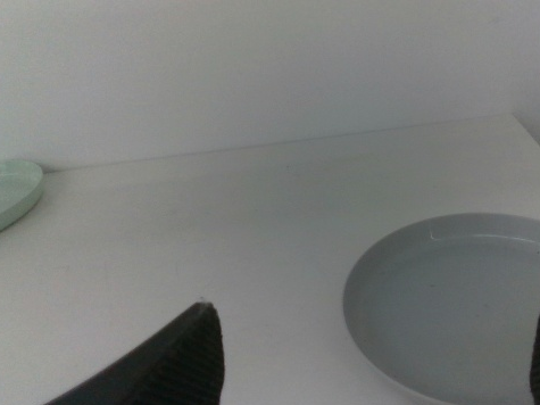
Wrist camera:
Forward distance along the tool axis, fingertips to the grey bowl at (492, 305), in metres? Answer: Approx. 0.211 meters
Based on this wrist cam shot, is the grey bowl left of where the TCP is now? Reply YES or NO. Answer: NO
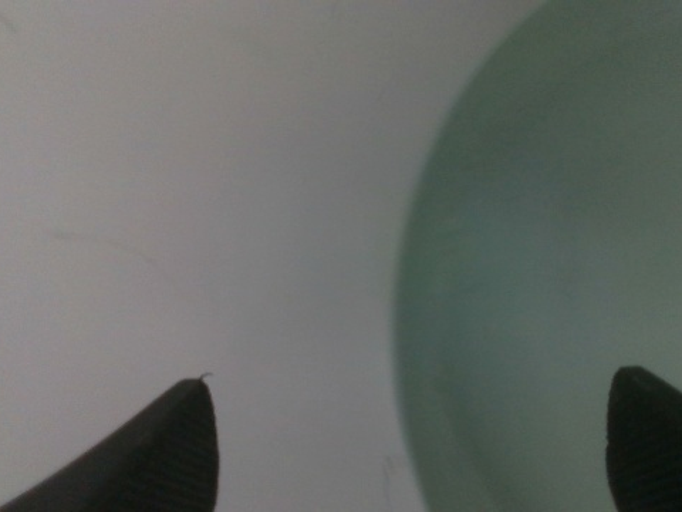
Forward distance along the tool axis, fingertips to the green bowl at (634, 214), in metres? Answer: Approx. 0.056 meters
Based on this wrist cam shot, is the green bowl at (634, 214) left of where the TCP is now? Reply YES or NO. Answer: NO
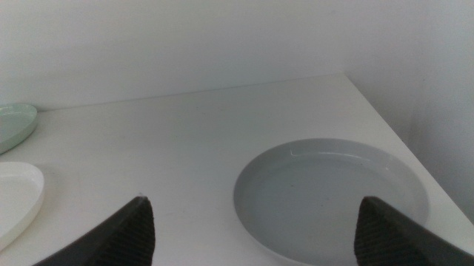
Forward distance along the tool axis, fingertips to the white bowl at (15, 196), in metres? Answer: Approx. 0.255 meters
Based on this wrist cam shot, is the white bowl at (15, 196) left of where the TCP is now? Reply YES or NO. Answer: YES
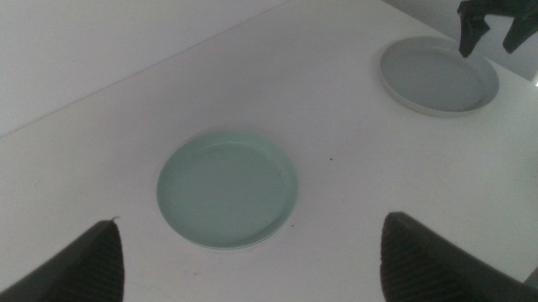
Forward distance along the tool axis, fingertips to the mint green bowl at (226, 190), in metres? Answer: Approx. 0.401 meters
Based on this wrist cam shot, is the mint green bowl left of where the TCP is now? Reply YES or NO. Answer: YES
